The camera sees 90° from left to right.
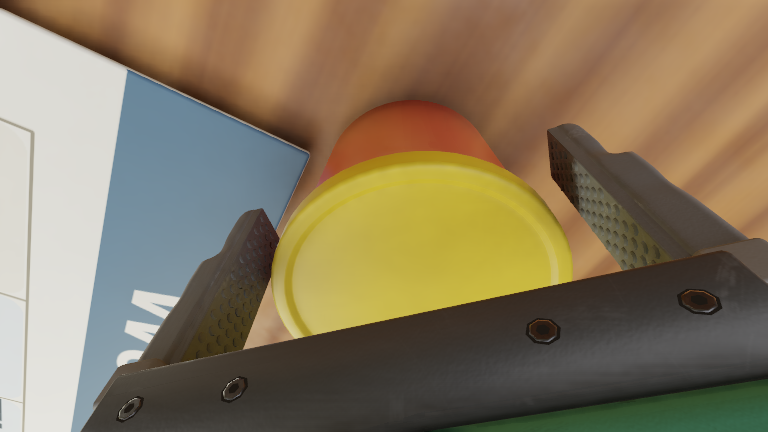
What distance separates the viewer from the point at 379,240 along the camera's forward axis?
0.12 meters

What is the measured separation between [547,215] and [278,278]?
0.292ft

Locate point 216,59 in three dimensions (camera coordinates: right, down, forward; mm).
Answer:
(-77, -72, 180)

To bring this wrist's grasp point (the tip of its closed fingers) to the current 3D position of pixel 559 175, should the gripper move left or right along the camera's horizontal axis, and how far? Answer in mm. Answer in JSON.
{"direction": "right", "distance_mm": 53}

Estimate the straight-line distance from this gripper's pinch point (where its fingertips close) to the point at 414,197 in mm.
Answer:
36

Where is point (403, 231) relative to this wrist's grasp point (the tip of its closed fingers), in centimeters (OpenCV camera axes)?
(-0.1, 1.4, -2.9)

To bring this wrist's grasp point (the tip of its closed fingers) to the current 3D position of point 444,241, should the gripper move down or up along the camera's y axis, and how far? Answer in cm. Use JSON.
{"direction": "down", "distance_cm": 1.8}

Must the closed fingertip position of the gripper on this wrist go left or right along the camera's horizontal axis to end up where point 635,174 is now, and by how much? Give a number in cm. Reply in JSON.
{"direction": "right", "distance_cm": 5.7}

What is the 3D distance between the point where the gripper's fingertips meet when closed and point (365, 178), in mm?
43

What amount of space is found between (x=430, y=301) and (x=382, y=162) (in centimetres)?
5.6

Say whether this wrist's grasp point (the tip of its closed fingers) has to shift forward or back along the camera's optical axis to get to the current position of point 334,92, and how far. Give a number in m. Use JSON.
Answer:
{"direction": "forward", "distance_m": 0.035}

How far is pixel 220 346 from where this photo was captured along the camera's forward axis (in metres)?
0.11

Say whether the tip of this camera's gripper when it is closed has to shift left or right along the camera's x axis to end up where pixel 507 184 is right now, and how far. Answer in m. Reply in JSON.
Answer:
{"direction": "right", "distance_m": 0.028}

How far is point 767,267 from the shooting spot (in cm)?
6.6

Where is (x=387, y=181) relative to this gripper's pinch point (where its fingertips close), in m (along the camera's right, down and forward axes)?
(-0.006, -0.001, -0.041)

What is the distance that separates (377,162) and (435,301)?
0.06 m

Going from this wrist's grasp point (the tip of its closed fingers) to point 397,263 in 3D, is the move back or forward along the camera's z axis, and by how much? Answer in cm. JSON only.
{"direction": "back", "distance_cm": 2.2}

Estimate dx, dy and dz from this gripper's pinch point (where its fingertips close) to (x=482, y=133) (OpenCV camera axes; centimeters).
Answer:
(4.3, -3.3, 4.6)

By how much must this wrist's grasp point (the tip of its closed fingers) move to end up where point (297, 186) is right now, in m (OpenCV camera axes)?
(-0.055, -0.007, 0.063)

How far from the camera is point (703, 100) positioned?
188 millimetres
